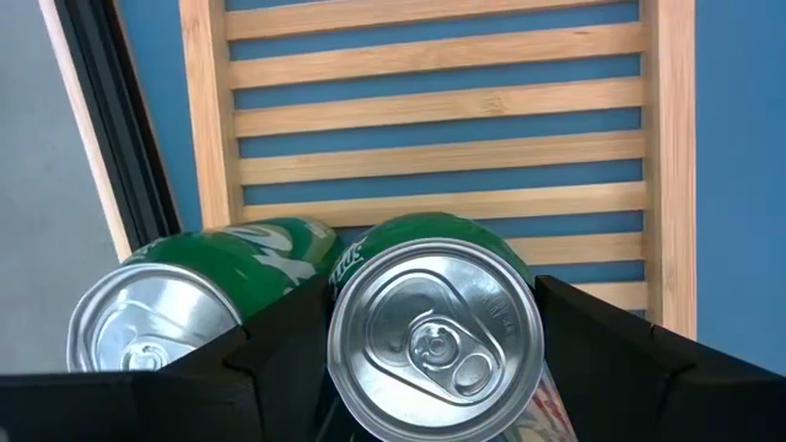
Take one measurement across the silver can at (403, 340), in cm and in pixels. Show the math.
True span ≈ 5.1 cm
Edge pixels: (327, 342), (544, 337)
Span in pixels = √((544 - 327)² + (342 - 337)²) = 217 px
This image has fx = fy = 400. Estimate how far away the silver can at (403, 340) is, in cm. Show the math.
Depth = focal length × true span / span in pixels = 400 × 5.1 / 217 = 9.4 cm
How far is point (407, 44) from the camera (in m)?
0.22
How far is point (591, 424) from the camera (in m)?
0.08
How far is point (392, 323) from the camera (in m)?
0.09
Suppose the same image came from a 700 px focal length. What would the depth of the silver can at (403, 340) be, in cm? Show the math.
Depth = focal length × true span / span in pixels = 700 × 5.1 / 217 = 16.5 cm
